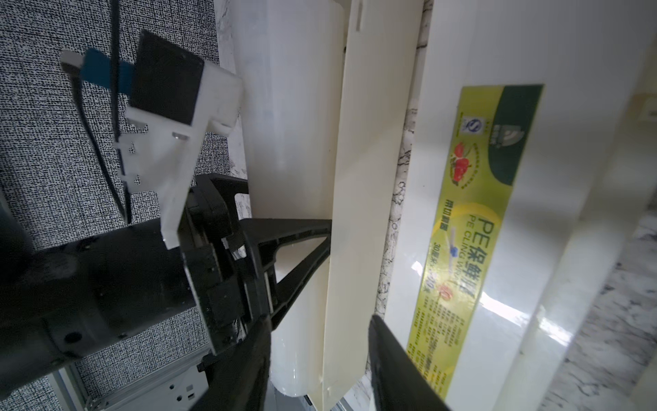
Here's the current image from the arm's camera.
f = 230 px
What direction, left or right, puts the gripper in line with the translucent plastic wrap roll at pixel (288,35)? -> left
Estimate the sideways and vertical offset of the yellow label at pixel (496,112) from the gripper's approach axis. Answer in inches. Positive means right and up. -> (+3.1, +3.0)
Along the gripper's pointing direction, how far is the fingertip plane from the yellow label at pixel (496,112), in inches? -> 1.9
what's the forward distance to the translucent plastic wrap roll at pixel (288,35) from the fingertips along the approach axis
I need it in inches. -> 3.2
